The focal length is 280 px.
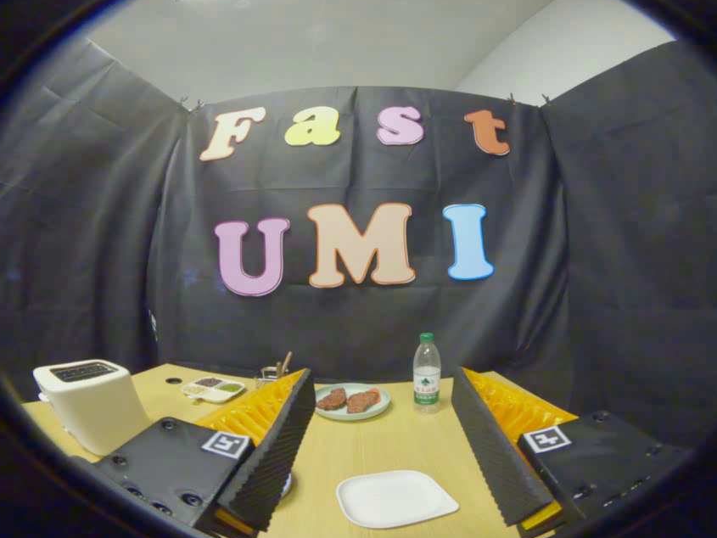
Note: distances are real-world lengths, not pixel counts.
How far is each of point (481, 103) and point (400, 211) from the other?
809 millimetres

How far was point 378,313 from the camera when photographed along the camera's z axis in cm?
94.6

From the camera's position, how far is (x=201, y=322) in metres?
0.974

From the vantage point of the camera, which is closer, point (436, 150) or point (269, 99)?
point (436, 150)

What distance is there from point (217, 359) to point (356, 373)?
1.824 ft

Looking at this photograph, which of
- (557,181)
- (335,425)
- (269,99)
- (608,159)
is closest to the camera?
(335,425)

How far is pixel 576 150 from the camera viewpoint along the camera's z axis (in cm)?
82.5

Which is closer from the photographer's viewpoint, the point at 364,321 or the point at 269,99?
the point at 364,321

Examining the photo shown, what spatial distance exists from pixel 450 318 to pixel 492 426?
89.6 centimetres

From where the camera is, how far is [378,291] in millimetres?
955

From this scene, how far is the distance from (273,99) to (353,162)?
0.654 m

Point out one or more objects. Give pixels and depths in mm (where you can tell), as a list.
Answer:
- upright bottle (427, 372): 565 mm
- toaster (92, 404)
- table (346, 451): 429 mm
- white plate (395, 498)
- meat plate (352, 400): 637 mm

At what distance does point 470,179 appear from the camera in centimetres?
98.0

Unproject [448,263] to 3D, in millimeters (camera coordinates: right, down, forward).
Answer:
(318, -22, 951)

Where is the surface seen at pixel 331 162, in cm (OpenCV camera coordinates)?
(-11.6, -48.1, 102.5)

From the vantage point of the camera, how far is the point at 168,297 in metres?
0.961

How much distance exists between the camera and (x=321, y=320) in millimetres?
958

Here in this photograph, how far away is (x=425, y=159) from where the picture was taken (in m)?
0.999
